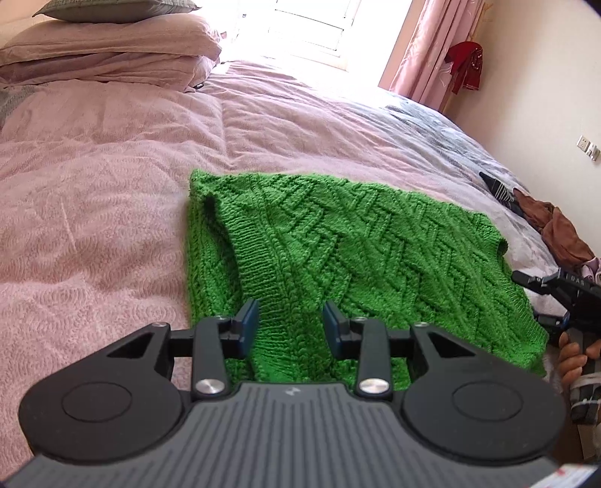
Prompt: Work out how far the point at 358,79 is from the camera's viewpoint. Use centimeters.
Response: About 210.3 cm

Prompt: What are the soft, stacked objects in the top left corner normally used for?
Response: Resting your head on

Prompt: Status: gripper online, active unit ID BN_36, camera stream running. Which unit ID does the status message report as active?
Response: The active unit ID is BN_36.

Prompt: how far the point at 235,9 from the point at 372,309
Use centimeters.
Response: About 187.0 cm

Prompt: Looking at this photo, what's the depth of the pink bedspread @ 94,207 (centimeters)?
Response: About 20.4 cm

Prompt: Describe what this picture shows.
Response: A green knitted garment lies on a bed with a pale pink cover, with black gripper jaws in front of it and a hand holding another device at the right edge.

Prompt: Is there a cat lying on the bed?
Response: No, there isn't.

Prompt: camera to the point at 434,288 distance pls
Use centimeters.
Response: About 22.4 cm

